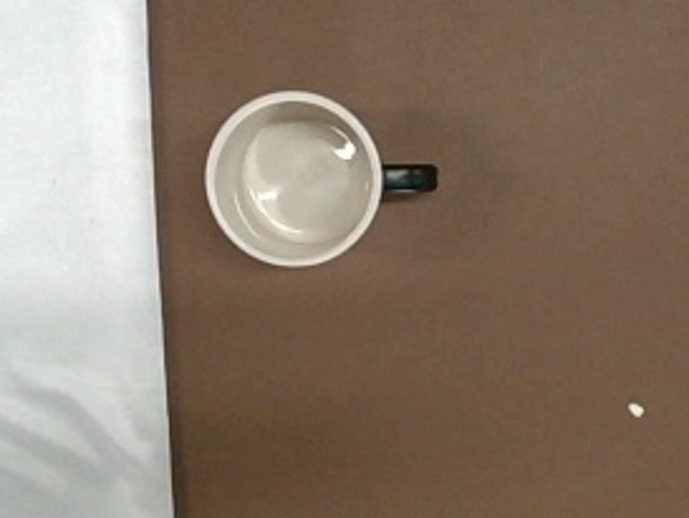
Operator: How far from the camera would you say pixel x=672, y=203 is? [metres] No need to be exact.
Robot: 0.60 m
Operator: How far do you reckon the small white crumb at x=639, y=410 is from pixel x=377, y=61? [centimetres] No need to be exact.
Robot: 28 cm
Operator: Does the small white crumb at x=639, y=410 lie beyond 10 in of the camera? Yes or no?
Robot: yes
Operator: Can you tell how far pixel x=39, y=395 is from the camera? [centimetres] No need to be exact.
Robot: 64 cm
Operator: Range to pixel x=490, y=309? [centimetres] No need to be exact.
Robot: 62 cm
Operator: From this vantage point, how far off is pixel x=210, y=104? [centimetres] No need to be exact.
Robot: 62 cm
